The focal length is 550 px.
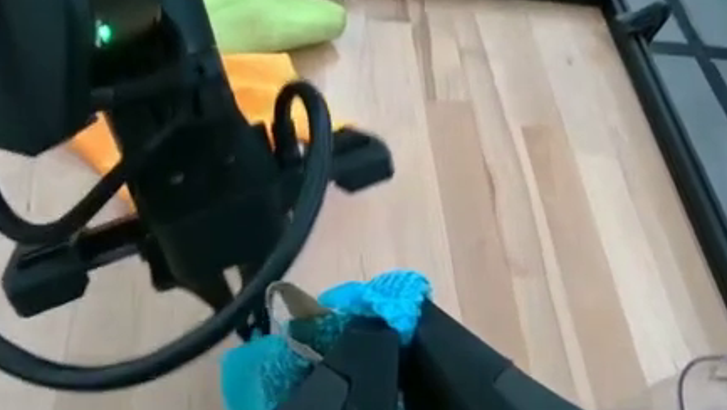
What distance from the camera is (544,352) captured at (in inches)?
16.51

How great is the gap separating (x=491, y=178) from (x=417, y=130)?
0.080 meters

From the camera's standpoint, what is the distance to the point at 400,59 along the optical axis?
553mm

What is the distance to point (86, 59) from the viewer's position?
155 mm

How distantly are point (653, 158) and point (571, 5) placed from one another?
21.6 cm

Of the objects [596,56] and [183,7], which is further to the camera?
[596,56]

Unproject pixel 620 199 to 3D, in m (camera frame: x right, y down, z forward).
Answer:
(0.236, -0.005, 0.511)

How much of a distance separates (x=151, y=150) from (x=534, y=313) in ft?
1.091

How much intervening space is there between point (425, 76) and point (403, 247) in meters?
0.193

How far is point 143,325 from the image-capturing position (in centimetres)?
37.3

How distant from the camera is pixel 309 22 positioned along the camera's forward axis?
1.702 ft

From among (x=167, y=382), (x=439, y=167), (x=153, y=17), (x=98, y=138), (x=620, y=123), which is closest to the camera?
(x=153, y=17)

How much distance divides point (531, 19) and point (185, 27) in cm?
50.3

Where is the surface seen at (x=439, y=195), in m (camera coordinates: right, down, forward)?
(0.065, -0.008, 0.476)

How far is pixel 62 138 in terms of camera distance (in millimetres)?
163

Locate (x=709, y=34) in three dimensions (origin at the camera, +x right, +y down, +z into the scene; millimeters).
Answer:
(1395, -686, 2274)

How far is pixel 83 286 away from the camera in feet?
0.748

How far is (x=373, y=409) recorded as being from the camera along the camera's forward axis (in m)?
0.063

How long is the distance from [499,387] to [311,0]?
51.3 cm

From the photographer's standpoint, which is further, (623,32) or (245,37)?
(623,32)

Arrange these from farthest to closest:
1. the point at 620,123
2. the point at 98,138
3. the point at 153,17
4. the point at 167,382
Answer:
the point at 620,123
the point at 98,138
the point at 167,382
the point at 153,17

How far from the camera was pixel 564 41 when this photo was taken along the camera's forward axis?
615mm
